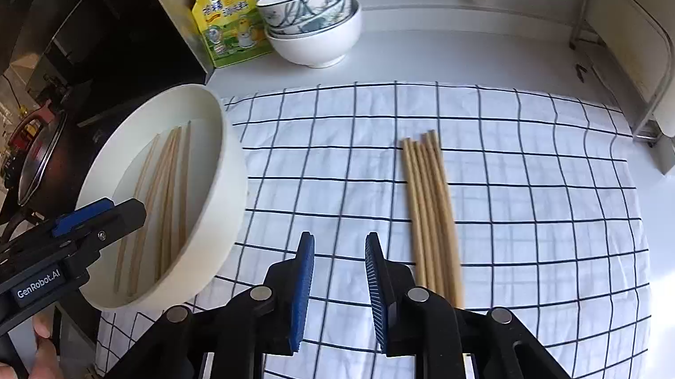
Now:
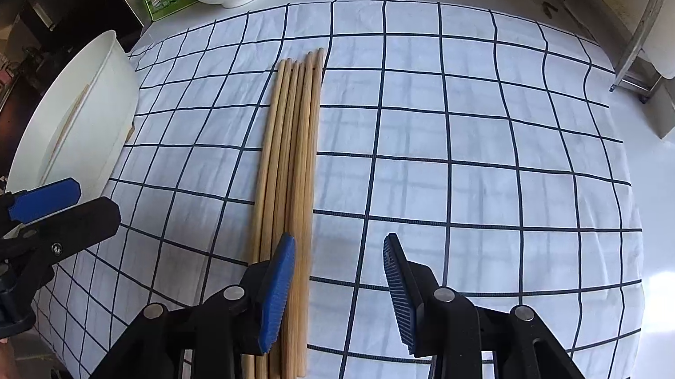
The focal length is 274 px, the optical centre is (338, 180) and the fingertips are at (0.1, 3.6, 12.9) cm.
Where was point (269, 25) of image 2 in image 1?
[380, 101]
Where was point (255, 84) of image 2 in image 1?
[384, 160]
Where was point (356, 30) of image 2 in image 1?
[458, 114]
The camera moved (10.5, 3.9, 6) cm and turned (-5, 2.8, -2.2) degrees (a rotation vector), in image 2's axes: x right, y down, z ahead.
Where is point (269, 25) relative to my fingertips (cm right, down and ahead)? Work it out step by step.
In image 1: (380, 101)
Lens distortion: too large to triangulate
Estimated depth ≈ 23.3 cm
Right of the camera ≈ -6.9 cm
Down from the camera ≈ -15.3 cm
Offset = (right, down, depth) - fingertips = (-6.9, -15.3, 23.3) - (0.1, 3.6, 12.9) = (-7.0, -18.9, 10.4) cm
Between the fingers? no
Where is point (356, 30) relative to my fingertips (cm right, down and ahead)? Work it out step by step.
In image 1: (458, 114)
Lens distortion: too large to triangulate
Estimated depth ≈ 21.2 cm
Right of the camera ≈ 1.5 cm
Down from the camera ≈ -13.0 cm
Offset = (right, down, depth) - fingertips = (1.5, -13.0, 21.2) - (0.1, 3.6, 12.9) = (1.4, -16.6, 8.3) cm
Between the fingers? no
